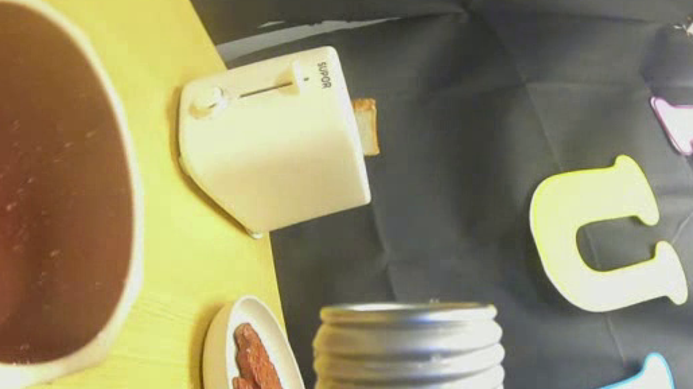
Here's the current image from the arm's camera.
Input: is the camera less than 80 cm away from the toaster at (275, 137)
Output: Yes
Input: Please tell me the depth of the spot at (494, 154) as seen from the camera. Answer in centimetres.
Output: Close to 74.3 cm.
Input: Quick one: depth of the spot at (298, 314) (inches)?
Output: It's roughly 24.8 in from the lens.
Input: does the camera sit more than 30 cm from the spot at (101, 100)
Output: No
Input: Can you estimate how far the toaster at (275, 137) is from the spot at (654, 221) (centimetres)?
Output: Just about 69.7 cm.
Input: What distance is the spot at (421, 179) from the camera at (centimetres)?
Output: It's roughly 72.5 cm from the lens.
